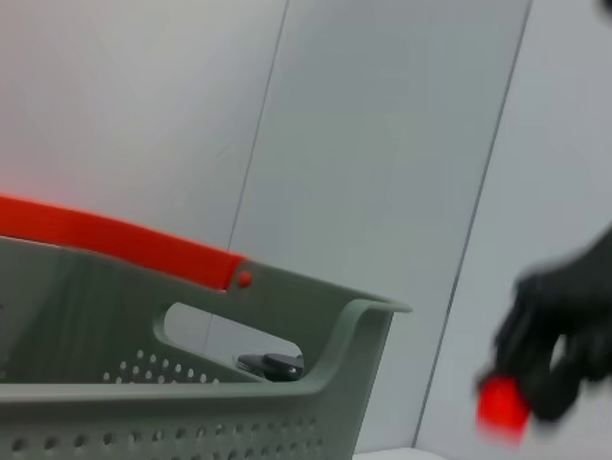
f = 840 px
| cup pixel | not visible |
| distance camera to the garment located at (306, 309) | garment not visible |
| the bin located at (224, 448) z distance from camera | 30 cm |
